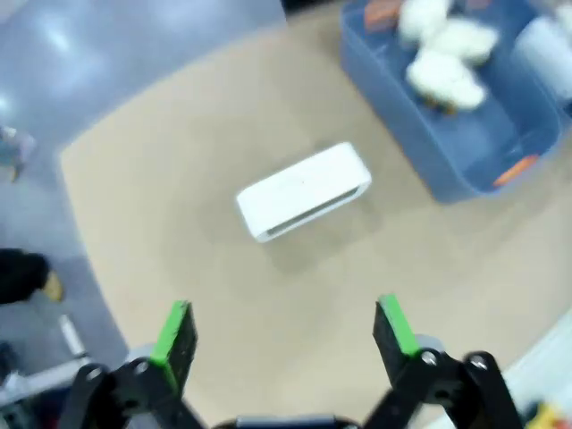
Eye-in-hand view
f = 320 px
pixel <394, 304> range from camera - 0.127 m
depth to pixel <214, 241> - 0.379 m
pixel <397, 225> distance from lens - 0.371 m
